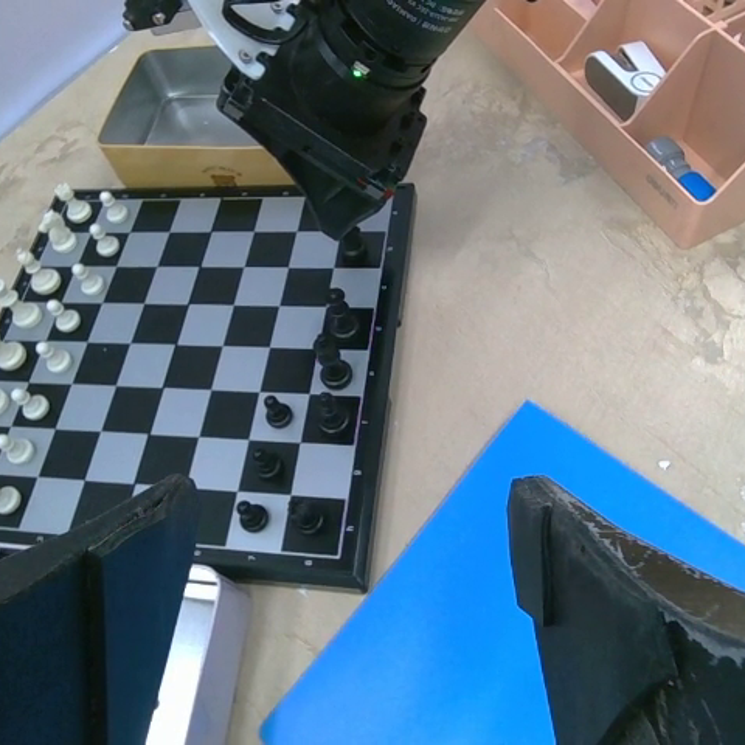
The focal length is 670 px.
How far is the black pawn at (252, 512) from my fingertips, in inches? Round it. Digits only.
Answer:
9
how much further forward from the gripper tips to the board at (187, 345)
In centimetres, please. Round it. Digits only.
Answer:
22
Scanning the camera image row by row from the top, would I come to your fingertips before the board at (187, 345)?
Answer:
no
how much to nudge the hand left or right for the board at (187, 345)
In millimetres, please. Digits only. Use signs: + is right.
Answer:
-127
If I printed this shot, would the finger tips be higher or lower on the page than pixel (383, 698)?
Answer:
higher
